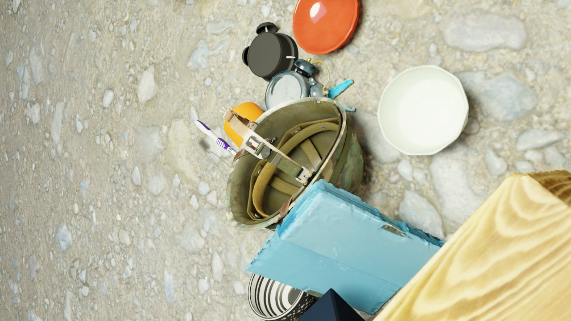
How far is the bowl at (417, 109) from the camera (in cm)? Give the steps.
Endpoints: (377, 109), (468, 109)
Real size ≈ 12.2 cm
Size in pixels = 468 − 377 = 91 px
Focal length ≈ 410 px
Depth = focal length × real size / size in pixels = 410 × 12.2 / 91 = 55.0 cm
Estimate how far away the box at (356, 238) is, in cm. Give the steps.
Endpoints: (282, 220), (406, 284)
Real size ≈ 18.4 cm
Size in pixels = √((406 − 282)² + (284 − 220)²) = 140 px
Depth = focal length × real size / size in pixels = 410 × 18.4 / 140 = 53.9 cm
